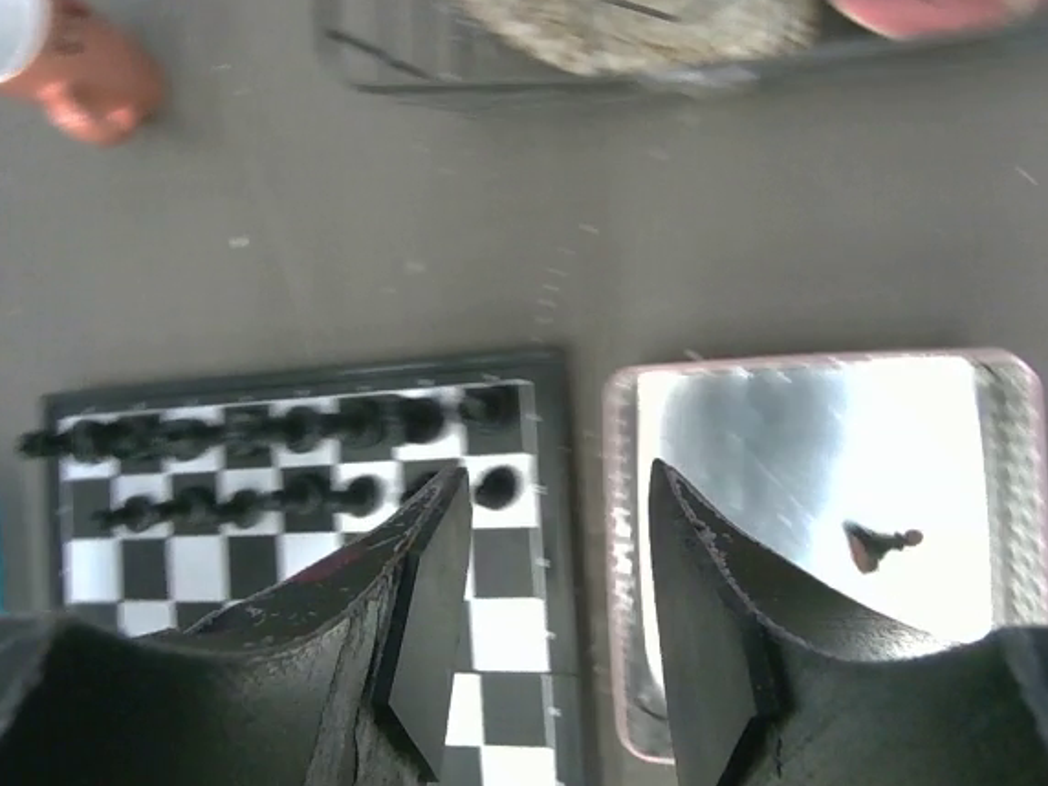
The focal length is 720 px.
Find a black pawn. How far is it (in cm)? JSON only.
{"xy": [499, 486], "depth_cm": 35.2}
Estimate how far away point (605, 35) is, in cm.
31.8
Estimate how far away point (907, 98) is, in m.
0.339
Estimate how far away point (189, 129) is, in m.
0.428
